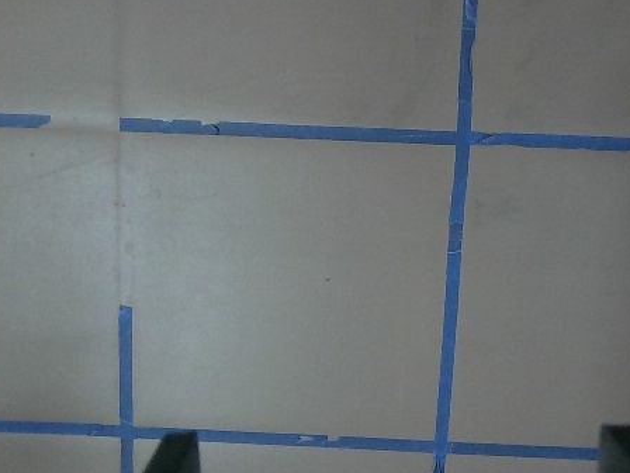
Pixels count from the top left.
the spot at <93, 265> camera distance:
19.7 inches
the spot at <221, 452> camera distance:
20.6 inches
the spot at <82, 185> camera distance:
19.3 inches
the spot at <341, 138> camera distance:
18.6 inches
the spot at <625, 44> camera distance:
17.6 inches
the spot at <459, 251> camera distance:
19.0 inches
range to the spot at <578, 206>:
18.5 inches
